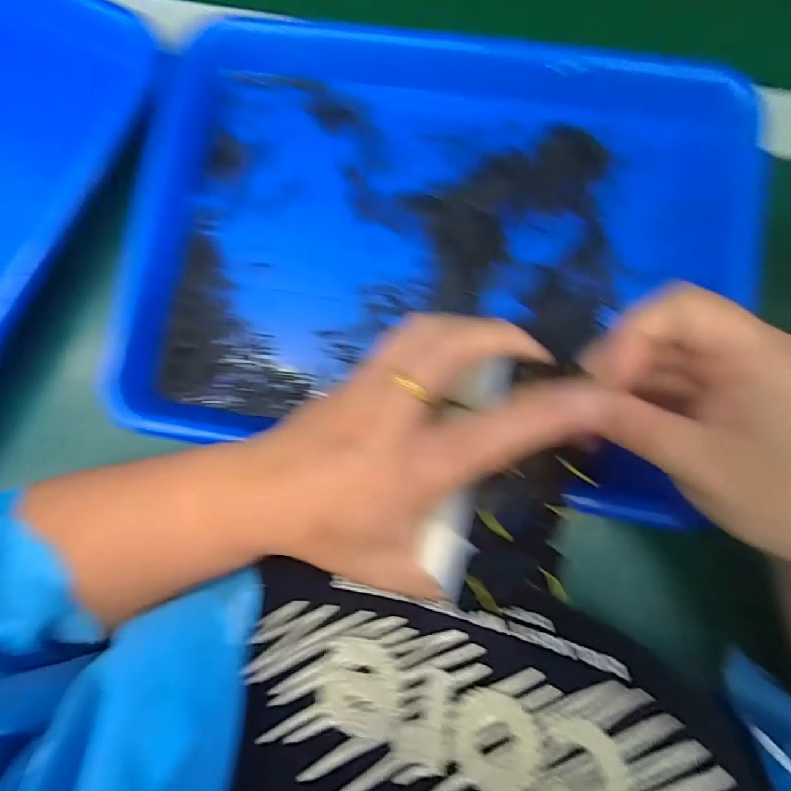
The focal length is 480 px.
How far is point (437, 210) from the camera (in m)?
0.259
